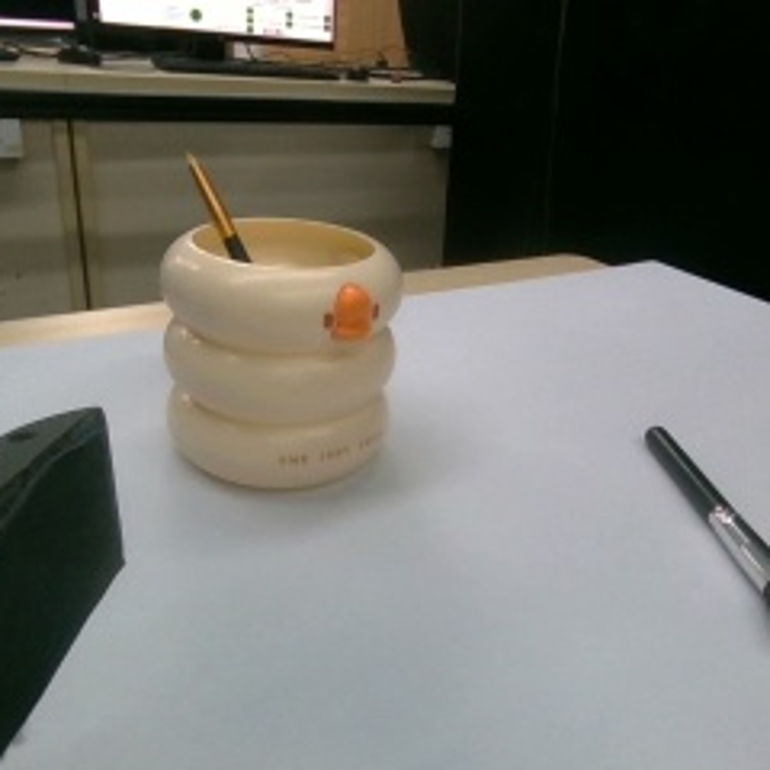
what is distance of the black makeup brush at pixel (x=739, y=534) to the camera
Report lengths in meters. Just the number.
0.288
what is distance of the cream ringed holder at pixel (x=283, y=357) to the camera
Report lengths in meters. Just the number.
0.272
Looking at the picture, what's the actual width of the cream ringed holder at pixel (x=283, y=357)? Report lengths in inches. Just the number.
3.8
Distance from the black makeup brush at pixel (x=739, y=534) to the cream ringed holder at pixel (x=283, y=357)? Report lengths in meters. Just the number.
0.202
